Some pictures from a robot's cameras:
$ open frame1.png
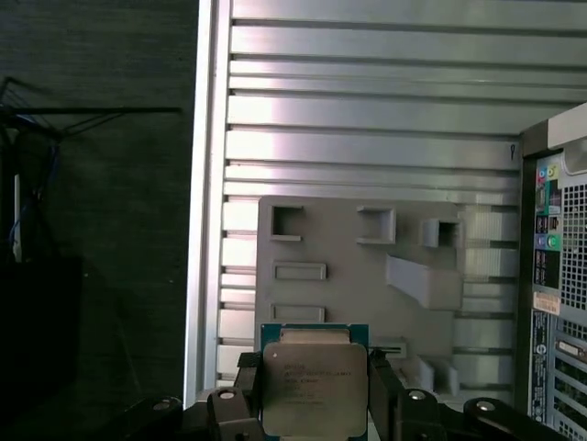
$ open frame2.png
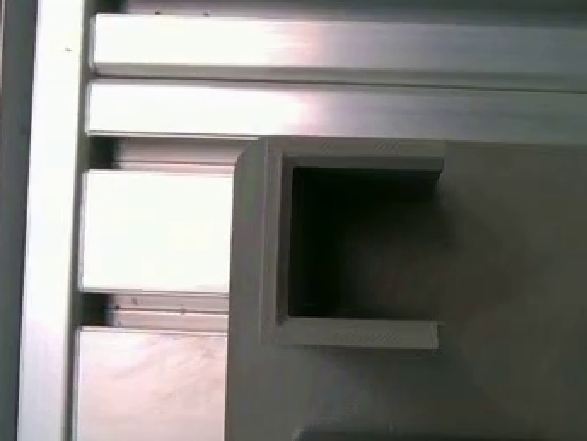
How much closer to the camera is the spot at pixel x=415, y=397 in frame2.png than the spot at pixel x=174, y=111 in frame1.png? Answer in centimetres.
110.6 cm.
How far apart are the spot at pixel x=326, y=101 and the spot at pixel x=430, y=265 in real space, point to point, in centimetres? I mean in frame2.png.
5.0 cm.
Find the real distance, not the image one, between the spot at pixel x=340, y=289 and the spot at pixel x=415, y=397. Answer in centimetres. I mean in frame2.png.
3.2 cm.
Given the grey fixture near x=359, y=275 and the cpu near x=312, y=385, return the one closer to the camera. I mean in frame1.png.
The cpu.
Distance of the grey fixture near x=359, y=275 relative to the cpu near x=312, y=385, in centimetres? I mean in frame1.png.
25.8 cm.
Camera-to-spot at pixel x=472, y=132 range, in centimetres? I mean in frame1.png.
40.4 cm.
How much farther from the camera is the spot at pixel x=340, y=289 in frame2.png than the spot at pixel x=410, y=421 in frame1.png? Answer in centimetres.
6.7 cm.
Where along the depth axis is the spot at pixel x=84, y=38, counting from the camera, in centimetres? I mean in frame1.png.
128.4 cm.
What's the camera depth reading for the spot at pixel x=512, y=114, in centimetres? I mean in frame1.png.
40.4 cm.
